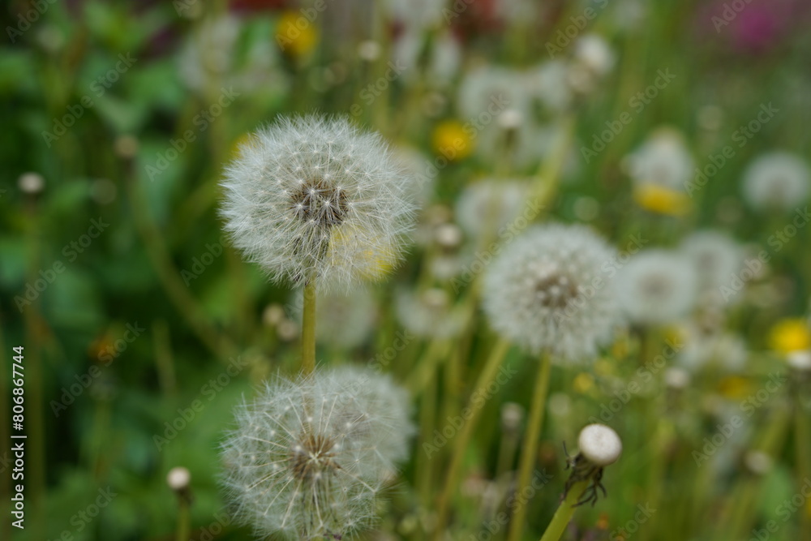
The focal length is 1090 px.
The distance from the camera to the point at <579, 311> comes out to 0.349 m.
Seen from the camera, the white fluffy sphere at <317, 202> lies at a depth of 0.270 m.
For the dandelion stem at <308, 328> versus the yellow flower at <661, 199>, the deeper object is the yellow flower.
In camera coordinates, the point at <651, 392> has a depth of 0.462 m.
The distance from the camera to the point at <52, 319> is 0.465 m.
